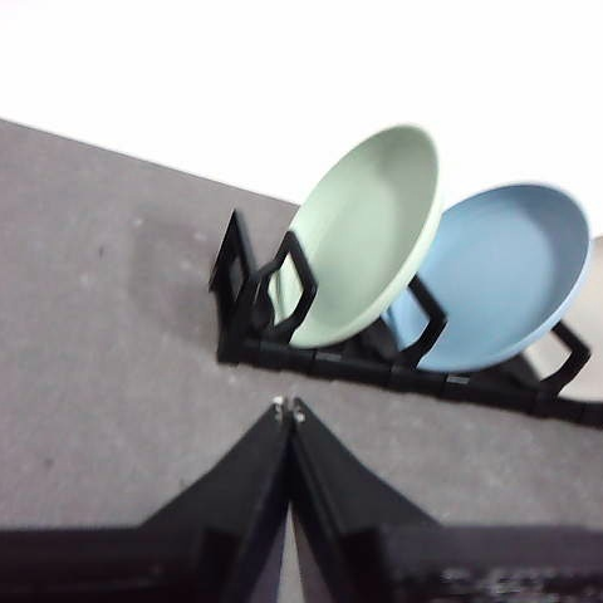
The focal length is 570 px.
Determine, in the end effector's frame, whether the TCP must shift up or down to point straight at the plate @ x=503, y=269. down
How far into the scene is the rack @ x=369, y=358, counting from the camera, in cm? 48.5 cm
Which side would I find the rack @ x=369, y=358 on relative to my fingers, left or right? right
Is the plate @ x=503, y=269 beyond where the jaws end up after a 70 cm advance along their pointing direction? no
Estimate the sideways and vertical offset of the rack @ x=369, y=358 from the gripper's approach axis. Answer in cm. right 6.9 cm; down 14.3 cm
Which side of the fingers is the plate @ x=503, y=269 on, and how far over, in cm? right 19.4 cm
